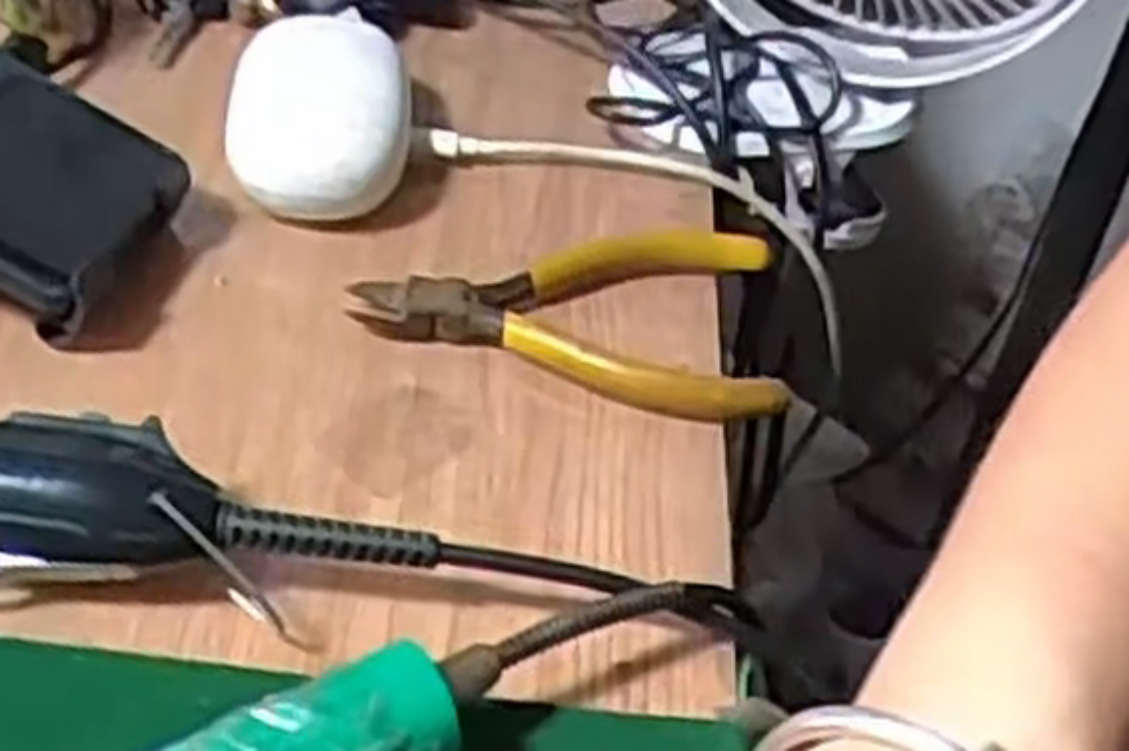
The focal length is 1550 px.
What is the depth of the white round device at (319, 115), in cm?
50.2
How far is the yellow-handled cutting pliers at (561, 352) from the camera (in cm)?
45.0
